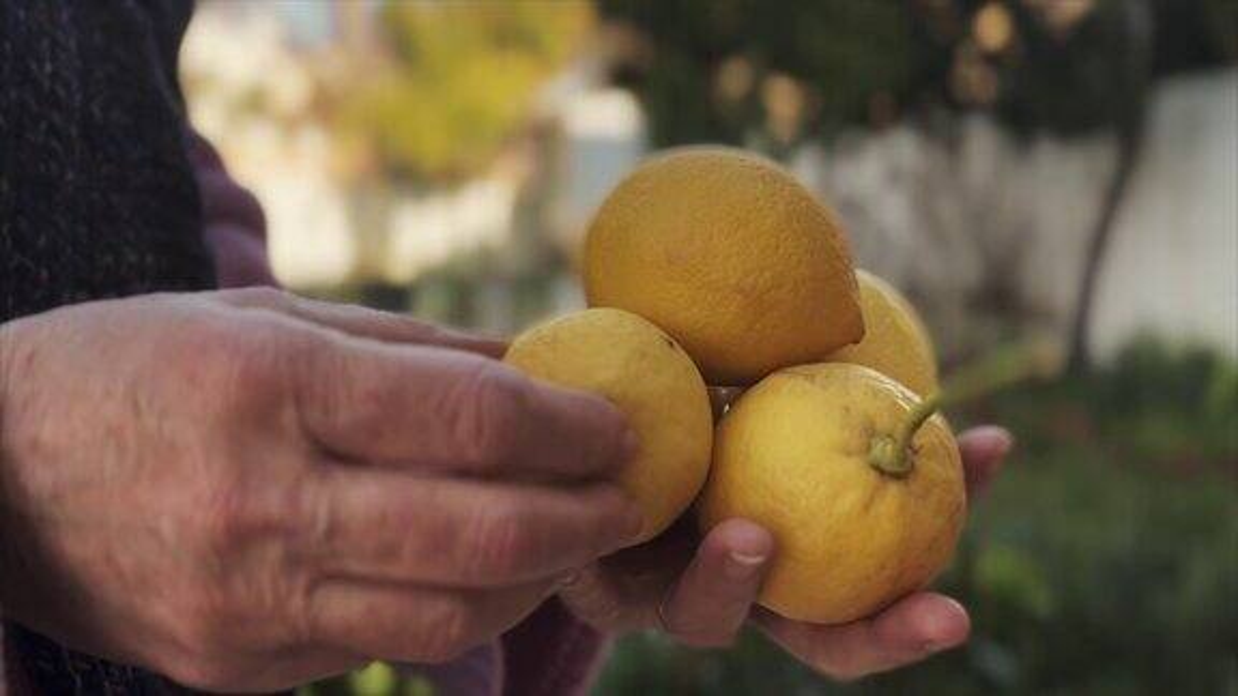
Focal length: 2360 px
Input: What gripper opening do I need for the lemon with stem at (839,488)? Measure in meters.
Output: ~0.064 m.
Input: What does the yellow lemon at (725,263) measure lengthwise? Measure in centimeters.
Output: ~7.4 cm.
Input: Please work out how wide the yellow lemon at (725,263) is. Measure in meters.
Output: ~0.053 m.
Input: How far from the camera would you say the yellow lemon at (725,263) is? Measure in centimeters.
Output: ~60.3 cm.
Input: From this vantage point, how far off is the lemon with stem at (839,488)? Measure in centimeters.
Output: ~58.1 cm.
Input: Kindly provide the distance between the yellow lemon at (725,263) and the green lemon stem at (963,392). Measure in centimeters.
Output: ~7.0 cm.
